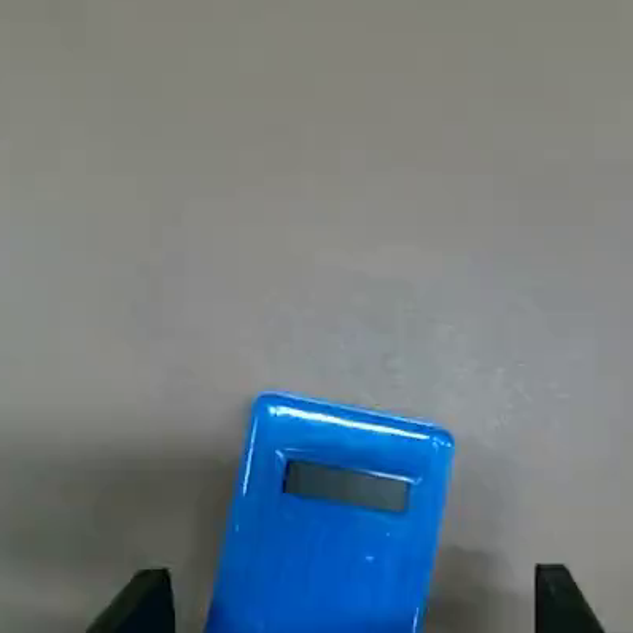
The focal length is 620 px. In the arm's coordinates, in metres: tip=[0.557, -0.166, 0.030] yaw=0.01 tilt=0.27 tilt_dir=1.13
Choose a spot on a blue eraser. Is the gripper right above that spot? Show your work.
Blue eraser: pixel (336, 560)
Going straight down, the gripper lands at: (359, 571)
Offset right in the picture: about -0.006 m
Offset up in the picture: about 0.004 m
Picture right, in the arm's axes = (cos(yaw), sin(yaw)) = (cos(0.01), sin(0.01)) = (1.000, 0.010)
Picture up, in the arm's axes = (-sin(yaw), cos(yaw)) = (-0.010, 1.000)
Move = offset right * picture right + offset up * picture up = -0.006 * (1.000, 0.010) + 0.004 * (-0.010, 1.000) = (-0.006, 0.004) m
Goal = tip + move = (0.557, -0.166) + (-0.006, 0.004) = (0.551, -0.162) m
Distance to move = sqrt((-0.006)^2 + 0.004^2) = 0.007 m
Lined up (within 0.02 m)? 0.007 < 0.02, so yes
